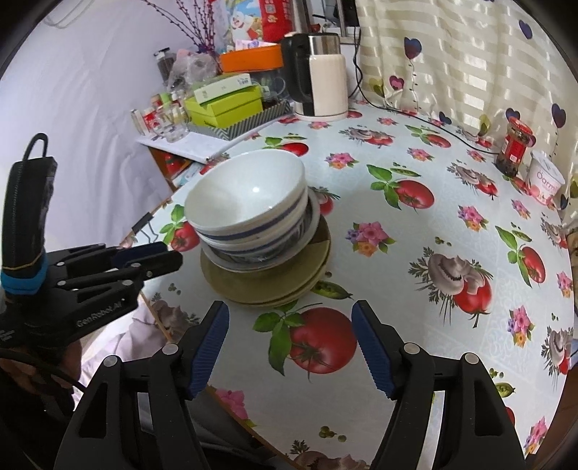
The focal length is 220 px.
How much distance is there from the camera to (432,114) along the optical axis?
1.477 ft

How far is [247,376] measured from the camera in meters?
0.18

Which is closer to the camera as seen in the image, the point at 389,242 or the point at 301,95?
the point at 389,242

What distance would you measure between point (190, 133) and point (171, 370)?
734mm

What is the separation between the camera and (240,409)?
6.45 inches

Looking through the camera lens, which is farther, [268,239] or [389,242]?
[389,242]

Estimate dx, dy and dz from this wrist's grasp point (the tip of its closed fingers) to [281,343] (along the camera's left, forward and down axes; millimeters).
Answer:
(8, 73, 58)

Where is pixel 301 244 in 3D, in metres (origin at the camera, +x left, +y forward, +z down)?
(-0.012, 0.193, -0.002)

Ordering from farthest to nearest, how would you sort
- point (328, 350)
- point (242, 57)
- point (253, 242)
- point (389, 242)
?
point (242, 57)
point (389, 242)
point (328, 350)
point (253, 242)

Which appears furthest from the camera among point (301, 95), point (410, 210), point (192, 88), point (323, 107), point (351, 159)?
point (192, 88)

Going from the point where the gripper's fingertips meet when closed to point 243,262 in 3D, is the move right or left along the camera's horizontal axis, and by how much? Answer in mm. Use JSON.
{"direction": "left", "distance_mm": 40}

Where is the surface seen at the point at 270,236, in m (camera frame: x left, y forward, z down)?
(0.014, 0.166, -0.007)

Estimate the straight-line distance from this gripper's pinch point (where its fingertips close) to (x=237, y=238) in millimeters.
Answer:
64

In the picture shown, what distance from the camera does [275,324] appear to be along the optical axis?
0.704 feet

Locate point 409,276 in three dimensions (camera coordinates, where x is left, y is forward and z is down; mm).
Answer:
(-135, 219, 33)

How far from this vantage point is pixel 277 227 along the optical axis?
0.537 ft

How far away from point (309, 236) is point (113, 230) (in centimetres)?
118.9

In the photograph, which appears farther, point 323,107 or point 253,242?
point 323,107

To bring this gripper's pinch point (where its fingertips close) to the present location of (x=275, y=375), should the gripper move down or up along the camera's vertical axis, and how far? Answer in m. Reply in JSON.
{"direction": "down", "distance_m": 0.084}

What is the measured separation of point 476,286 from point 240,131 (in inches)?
22.43

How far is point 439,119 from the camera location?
1.477 ft

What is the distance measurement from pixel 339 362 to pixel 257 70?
72.7 centimetres

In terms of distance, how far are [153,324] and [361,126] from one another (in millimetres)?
676

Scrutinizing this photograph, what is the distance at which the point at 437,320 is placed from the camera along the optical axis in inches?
7.21

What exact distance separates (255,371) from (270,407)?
0.129 feet

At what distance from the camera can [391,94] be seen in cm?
49.3

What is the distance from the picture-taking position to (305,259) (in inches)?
8.57
